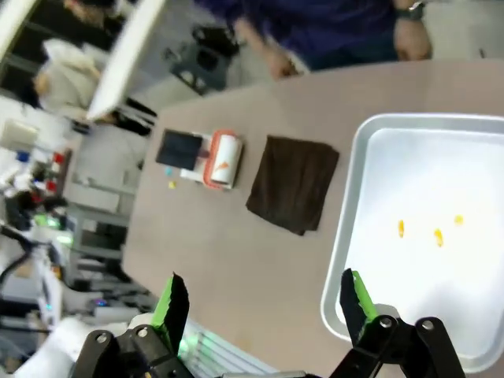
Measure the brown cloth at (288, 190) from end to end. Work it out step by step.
Real span ≈ 16.6 cm
Endpoints: (278, 225), (305, 141)
Apparent span = √((305 − 278)² + (225 − 141)²) = 88 px
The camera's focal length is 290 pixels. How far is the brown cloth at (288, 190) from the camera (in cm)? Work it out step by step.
Depth = focal length × real span ÷ apparent span = 290 × 16.6 ÷ 88 = 54.7 cm
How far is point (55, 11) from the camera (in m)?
4.006
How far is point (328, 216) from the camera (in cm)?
47.4
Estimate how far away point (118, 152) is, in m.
3.599
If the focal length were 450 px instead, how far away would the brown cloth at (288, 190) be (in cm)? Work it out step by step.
Depth = focal length × real span ÷ apparent span = 450 × 16.6 ÷ 88 = 84.9 cm
